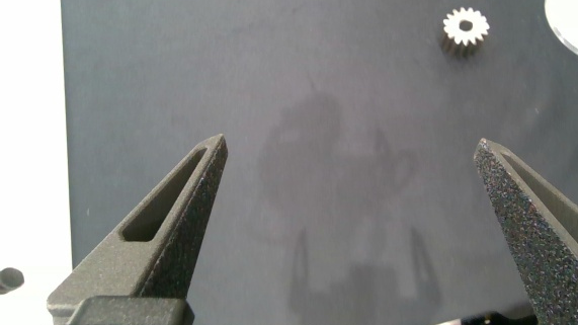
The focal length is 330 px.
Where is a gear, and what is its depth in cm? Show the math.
Location: (467, 26)
Opposite edges: (463, 56), (467, 10)
Apparent size = √((467 − 463)² + (56 − 10)²) = 46 px
Physical size ≈ 4.5 cm
Distance from the camera = focal length × physical size ÷ apparent size = 330 × 4.5 ÷ 46 = 32.3 cm
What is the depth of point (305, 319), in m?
0.290
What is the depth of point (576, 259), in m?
0.073
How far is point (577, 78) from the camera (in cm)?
32.2
